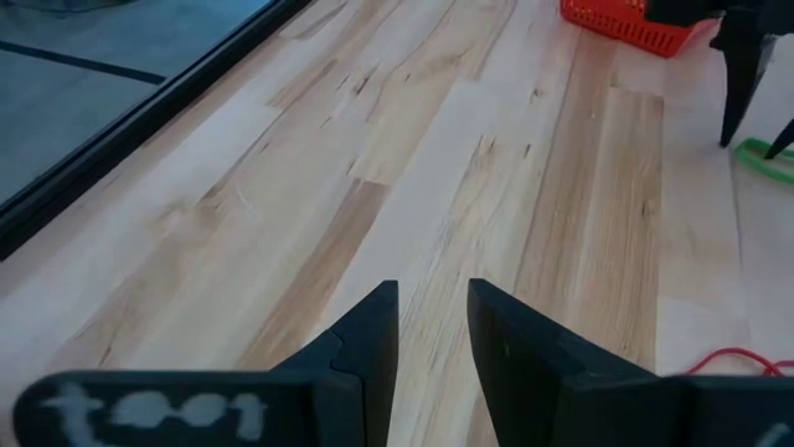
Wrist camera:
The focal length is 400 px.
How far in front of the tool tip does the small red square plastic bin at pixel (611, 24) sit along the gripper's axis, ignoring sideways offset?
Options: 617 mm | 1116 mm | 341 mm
341 mm
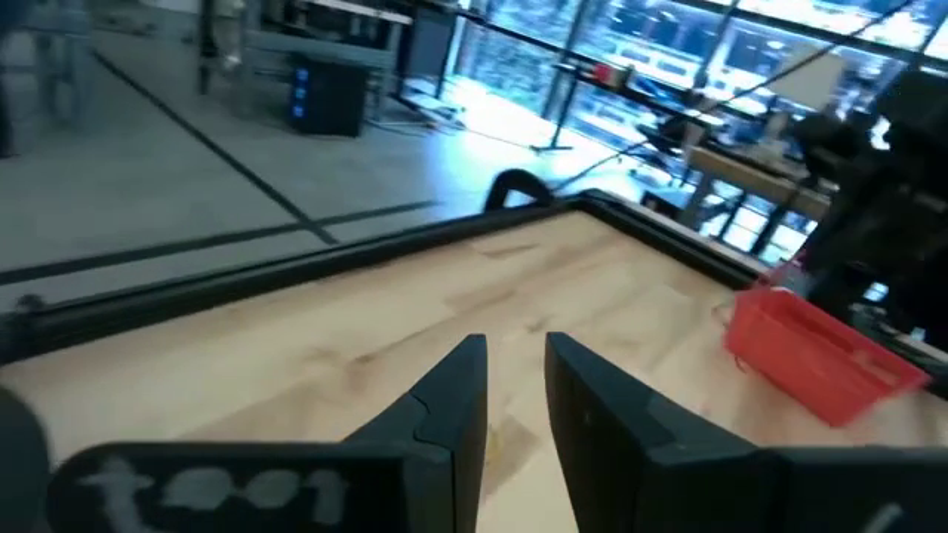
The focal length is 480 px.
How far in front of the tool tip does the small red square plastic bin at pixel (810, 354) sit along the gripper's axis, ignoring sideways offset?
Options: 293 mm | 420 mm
293 mm
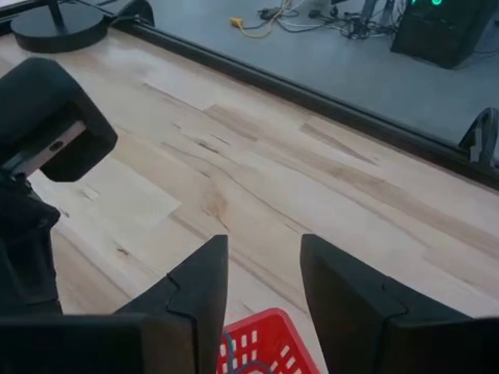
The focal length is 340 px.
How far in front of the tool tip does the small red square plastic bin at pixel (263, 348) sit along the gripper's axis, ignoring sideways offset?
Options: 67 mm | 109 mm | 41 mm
67 mm
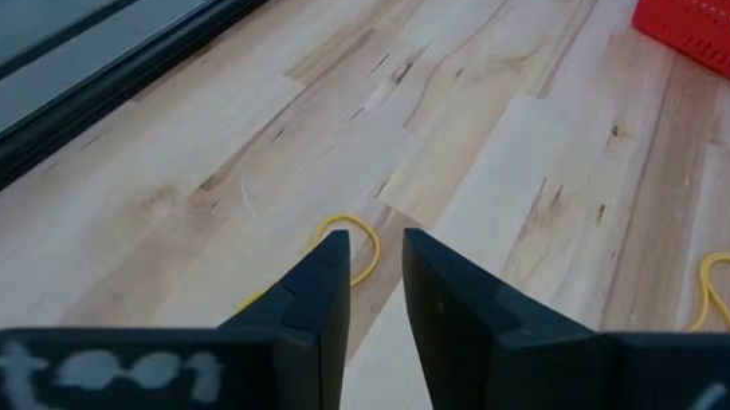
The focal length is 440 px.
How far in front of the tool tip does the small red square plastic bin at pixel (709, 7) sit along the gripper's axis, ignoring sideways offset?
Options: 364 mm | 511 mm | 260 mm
260 mm
